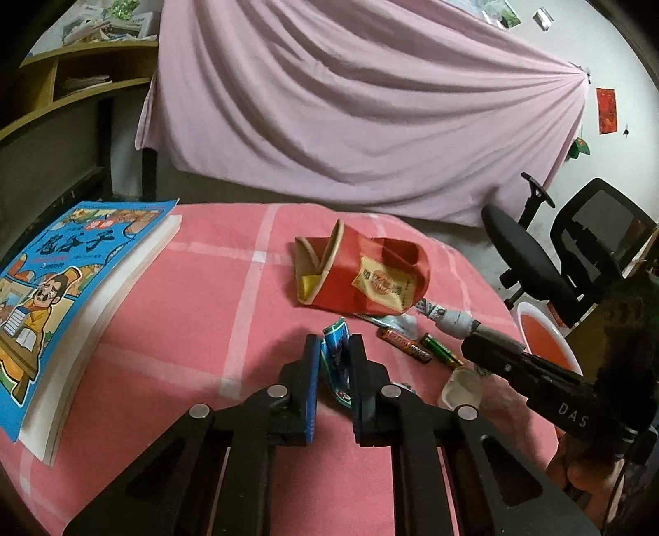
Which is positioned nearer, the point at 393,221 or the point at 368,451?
the point at 368,451

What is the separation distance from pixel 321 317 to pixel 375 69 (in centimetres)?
85.6

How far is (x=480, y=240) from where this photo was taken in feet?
3.857

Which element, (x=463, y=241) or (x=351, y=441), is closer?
(x=351, y=441)

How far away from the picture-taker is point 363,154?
82.0 centimetres

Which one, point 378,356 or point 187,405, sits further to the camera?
point 378,356

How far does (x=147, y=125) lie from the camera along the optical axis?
57.2cm

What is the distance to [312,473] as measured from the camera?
88mm

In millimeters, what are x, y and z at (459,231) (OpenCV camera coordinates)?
(646, -242, 1141)

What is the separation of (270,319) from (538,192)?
118.3 centimetres

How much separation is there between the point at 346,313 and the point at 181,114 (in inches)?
33.52

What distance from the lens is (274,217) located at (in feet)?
0.700

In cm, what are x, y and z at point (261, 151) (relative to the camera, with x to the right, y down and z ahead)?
(-23.2, -43.1, 76.1)

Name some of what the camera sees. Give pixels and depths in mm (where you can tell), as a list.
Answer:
- pale shallow dish [461, 386]: 143 mm
- blue picture book [62, 289]
- crushed red paper cup [363, 274]: 159 mm
- black office chair [523, 247]: 591 mm
- pink checked tablecloth [198, 313]: 127 mm
- folded blue-green wrapper [336, 355]: 115 mm

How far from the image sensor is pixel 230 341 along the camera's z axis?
0.123m

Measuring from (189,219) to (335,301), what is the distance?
0.460 ft

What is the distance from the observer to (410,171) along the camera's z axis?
87.0 cm

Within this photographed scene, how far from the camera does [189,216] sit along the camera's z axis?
188 mm
